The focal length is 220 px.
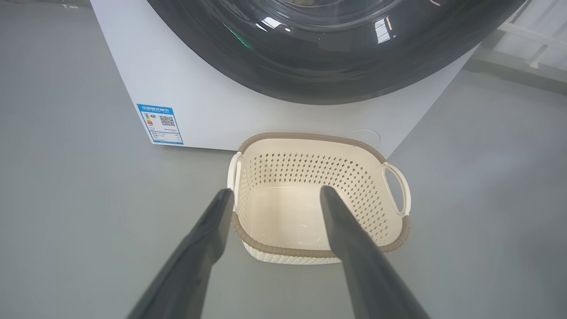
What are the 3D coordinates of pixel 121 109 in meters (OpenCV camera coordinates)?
(-0.405, -0.111, 0.524)

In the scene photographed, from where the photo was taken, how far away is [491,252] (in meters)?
0.457

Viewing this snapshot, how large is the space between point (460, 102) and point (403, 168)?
0.544 metres

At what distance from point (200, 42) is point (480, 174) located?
2.558 ft

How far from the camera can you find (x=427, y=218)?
1.590 ft

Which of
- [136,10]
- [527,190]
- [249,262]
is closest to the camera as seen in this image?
[136,10]

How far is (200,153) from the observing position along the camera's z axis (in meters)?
0.490

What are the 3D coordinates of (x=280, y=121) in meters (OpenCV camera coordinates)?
(-0.008, -0.065, 0.427)

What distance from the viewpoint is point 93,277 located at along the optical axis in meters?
0.320

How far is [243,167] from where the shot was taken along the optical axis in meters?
0.367

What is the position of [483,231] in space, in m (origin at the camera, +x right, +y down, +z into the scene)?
(0.465, 0.180, 0.489)

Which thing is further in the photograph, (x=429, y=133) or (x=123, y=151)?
(x=429, y=133)

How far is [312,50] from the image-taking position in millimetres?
293

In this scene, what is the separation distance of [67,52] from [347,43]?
82.8 centimetres

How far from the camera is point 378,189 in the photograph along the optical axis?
0.404 meters

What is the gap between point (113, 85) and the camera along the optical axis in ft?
1.862

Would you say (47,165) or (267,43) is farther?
(47,165)

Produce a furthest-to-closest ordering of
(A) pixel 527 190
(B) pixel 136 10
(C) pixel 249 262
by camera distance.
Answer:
(A) pixel 527 190
(C) pixel 249 262
(B) pixel 136 10

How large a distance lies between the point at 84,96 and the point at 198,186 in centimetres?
40.5

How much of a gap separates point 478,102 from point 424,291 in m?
0.882

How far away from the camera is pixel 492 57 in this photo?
1129 mm

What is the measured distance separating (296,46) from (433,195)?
49.6 centimetres
